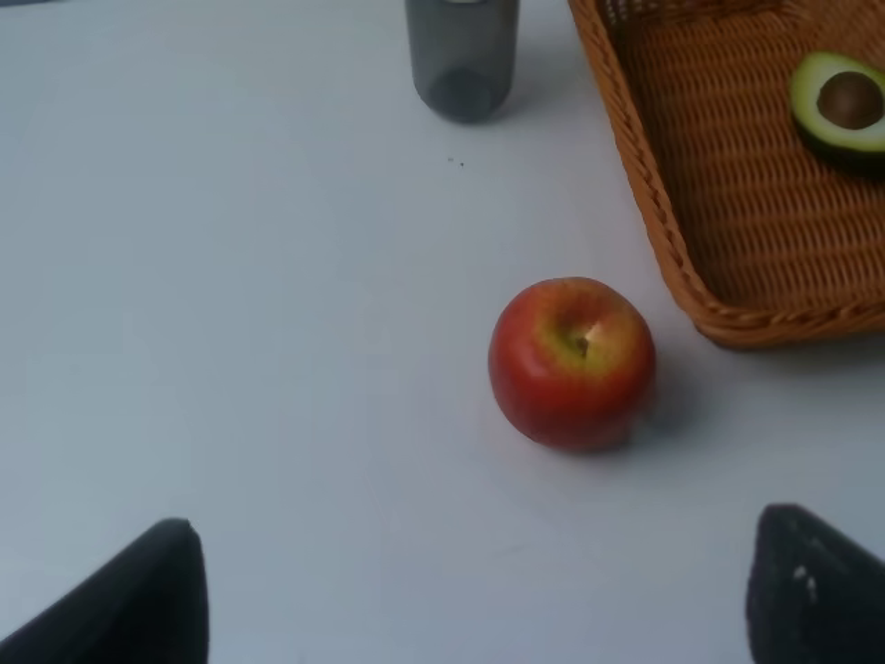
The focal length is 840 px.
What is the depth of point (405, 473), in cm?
42.5
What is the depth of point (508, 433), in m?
0.436
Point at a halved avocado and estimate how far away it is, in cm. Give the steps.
Position in the image: (840, 109)
Edge pixels: (837, 54), (837, 168)
Size in the image = 168 − 54 = 114 px
True size ≈ 6.8 cm
Distance = focal length × true size ÷ size in the image = 840 × 6.8 ÷ 114 = 50.1 cm
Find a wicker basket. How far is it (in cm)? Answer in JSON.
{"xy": [699, 208], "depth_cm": 48.5}
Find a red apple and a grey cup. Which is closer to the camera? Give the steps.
Red apple: at (571, 360), depth ≈ 38.1 cm
Grey cup: at (461, 53), depth ≈ 48.4 cm
Compare the depths: 38.1 < 48.4
Closer: red apple
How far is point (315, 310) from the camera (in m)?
0.472
